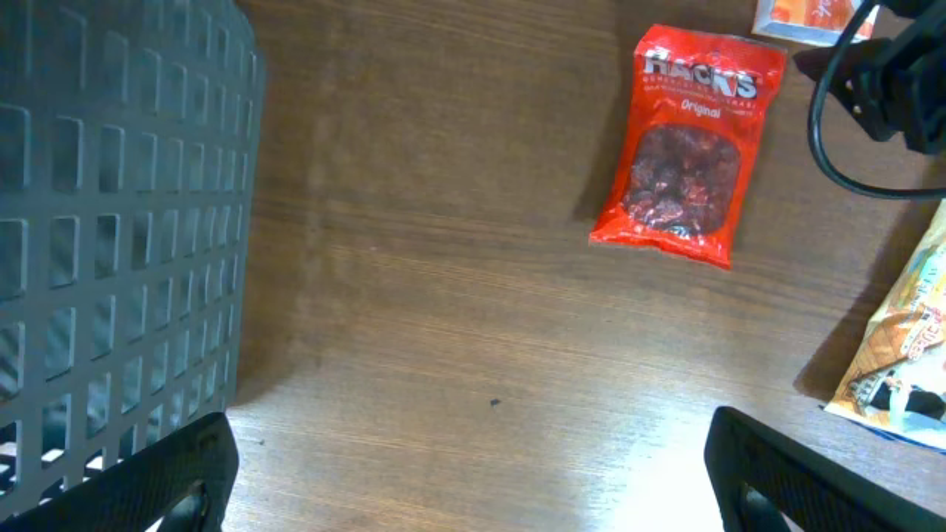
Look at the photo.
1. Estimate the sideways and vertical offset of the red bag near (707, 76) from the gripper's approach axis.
16.9 centimetres right and 4.4 centimetres up
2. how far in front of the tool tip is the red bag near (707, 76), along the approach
about 30.2 centimetres
